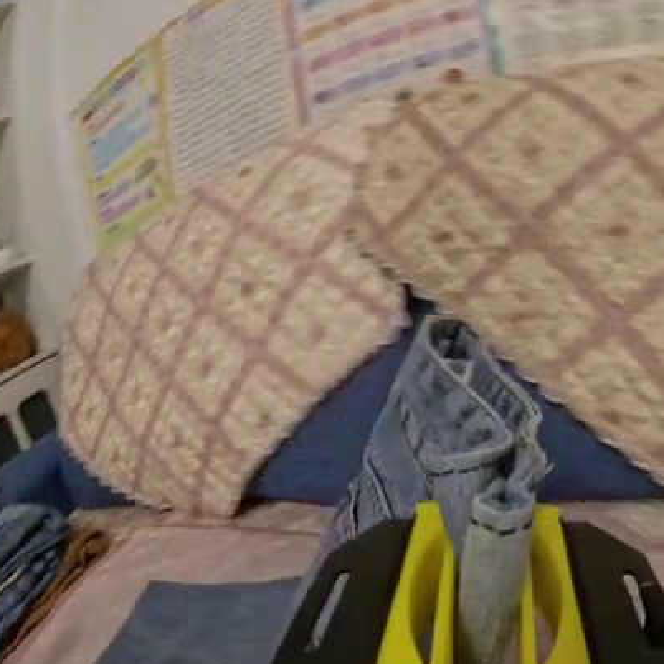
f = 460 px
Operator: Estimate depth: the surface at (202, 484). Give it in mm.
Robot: It's 1102 millimetres away.
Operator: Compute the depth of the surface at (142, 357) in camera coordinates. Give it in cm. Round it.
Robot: That's 128 centimetres.
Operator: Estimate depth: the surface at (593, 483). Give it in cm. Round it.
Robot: That's 62 centimetres.
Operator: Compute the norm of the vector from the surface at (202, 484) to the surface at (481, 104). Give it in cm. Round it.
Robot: I'd say 100 centimetres.
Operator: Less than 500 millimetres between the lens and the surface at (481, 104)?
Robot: no
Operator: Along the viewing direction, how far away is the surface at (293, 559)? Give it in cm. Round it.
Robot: Depth: 83 centimetres.
